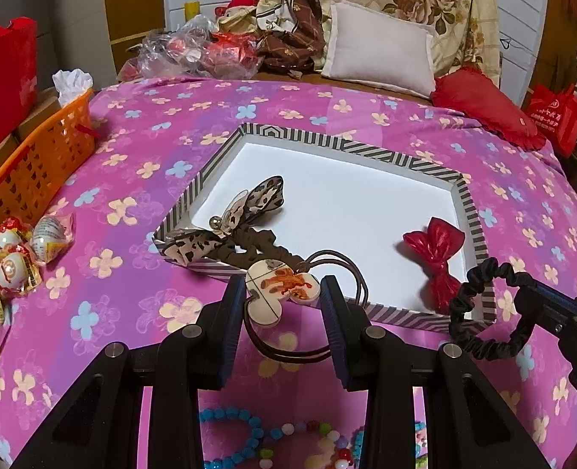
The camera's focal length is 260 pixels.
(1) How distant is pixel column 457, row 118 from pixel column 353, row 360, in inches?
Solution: I'd say 25.0 in.
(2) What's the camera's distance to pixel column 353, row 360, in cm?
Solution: It's about 7.2 cm away.
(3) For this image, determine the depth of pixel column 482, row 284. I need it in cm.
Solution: It's about 13.0 cm away.
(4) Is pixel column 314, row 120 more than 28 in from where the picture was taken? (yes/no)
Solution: no
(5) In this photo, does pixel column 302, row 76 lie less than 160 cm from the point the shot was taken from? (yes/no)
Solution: yes
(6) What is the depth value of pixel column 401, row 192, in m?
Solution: Looks like 0.327 m.
